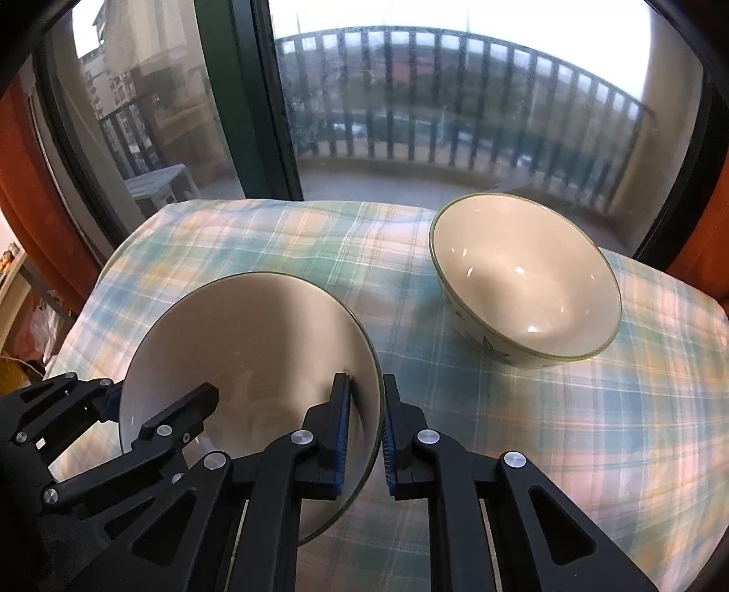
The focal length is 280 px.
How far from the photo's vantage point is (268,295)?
0.465 feet

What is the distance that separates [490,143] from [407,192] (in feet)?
0.562

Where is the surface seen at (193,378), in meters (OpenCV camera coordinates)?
(-0.094, 0.037, 0.133)

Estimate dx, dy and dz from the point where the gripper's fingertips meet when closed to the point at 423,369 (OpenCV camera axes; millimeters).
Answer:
(37, 0, 43)

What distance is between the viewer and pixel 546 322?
17.2 cm

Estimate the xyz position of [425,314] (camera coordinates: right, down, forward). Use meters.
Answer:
(0.044, 0.002, 0.194)

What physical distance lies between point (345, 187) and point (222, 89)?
0.285 m

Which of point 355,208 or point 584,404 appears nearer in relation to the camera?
point 584,404

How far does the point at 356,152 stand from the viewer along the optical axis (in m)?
0.413

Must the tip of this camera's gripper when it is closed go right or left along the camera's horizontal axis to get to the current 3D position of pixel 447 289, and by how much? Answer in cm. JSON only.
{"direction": "right", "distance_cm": 3.8}

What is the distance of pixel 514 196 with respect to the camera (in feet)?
0.544

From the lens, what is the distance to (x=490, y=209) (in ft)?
0.551

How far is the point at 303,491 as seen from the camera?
0.064m

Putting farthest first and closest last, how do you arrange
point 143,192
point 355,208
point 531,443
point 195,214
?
point 143,192, point 195,214, point 355,208, point 531,443

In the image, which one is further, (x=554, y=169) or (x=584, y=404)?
(x=554, y=169)

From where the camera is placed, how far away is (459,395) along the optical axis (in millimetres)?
161

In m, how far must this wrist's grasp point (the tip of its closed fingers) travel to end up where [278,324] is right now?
0.058

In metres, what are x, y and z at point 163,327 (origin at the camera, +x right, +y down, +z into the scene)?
(-0.105, 0.008, 0.121)

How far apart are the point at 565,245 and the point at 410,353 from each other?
0.434 feet

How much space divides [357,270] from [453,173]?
0.302 metres

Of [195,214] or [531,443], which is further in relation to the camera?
[195,214]

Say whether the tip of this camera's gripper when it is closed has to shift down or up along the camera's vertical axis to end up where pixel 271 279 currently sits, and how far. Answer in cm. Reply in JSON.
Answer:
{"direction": "up", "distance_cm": 5.3}

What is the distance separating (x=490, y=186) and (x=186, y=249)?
1.450 feet

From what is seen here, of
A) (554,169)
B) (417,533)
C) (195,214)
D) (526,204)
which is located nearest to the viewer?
(417,533)

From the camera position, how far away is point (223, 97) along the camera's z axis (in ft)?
0.941

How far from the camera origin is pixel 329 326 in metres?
0.135

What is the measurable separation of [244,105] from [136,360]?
0.382 metres
